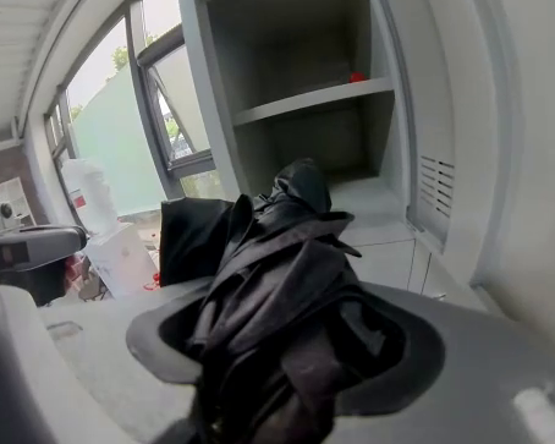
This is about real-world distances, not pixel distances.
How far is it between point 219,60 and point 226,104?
7.6cm

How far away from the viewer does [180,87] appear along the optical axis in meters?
0.946

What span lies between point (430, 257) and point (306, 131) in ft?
1.714

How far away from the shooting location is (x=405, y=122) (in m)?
0.182

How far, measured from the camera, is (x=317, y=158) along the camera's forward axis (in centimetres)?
62.7

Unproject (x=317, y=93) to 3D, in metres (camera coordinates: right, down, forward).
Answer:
(0.062, -0.192, 0.234)

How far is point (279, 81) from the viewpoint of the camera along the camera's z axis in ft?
1.631

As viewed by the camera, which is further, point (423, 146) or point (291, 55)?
point (291, 55)

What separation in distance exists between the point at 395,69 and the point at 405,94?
0.113 ft

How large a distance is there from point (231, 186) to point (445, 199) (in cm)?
28.8

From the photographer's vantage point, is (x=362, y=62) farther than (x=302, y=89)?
No

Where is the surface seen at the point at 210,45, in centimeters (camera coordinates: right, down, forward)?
(-10.3, -26.0, 19.1)

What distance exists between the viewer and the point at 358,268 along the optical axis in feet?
0.988

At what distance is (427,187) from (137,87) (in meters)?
1.596

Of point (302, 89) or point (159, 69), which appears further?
point (159, 69)

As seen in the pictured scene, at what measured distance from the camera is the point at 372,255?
0.928 feet

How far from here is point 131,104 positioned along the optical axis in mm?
1026

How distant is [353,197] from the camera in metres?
0.380

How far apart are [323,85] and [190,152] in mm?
1040

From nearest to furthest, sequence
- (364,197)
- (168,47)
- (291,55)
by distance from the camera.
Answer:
1. (364,197)
2. (291,55)
3. (168,47)

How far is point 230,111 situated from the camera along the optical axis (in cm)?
25.3

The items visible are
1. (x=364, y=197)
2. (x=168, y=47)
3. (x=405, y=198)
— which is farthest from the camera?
(x=168, y=47)

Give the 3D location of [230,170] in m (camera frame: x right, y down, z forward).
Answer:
(-0.073, -0.078, 0.269)
